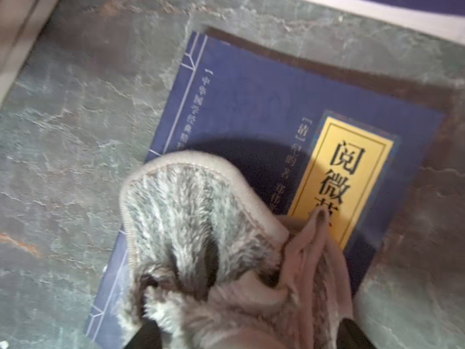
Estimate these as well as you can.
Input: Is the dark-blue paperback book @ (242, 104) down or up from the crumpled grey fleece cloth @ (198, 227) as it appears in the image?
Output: Up
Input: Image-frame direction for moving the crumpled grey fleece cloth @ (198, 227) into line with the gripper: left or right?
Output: Right
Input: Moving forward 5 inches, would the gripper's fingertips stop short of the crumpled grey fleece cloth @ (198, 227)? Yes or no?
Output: No
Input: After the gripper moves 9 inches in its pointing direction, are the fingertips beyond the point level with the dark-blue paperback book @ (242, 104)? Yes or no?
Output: Yes
